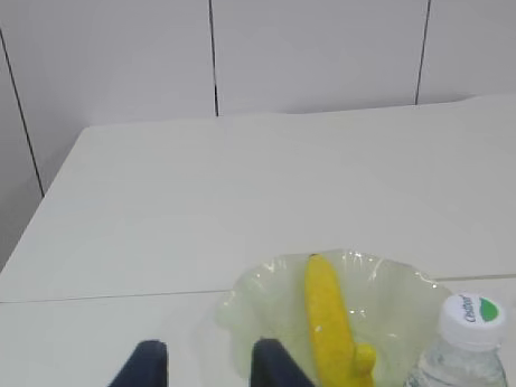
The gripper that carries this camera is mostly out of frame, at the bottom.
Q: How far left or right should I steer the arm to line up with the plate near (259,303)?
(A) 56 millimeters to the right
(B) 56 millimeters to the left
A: (A)
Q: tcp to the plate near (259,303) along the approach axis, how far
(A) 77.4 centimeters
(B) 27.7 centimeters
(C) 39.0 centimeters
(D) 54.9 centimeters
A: (C)
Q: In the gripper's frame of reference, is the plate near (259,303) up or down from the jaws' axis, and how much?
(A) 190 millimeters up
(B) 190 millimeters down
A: (B)
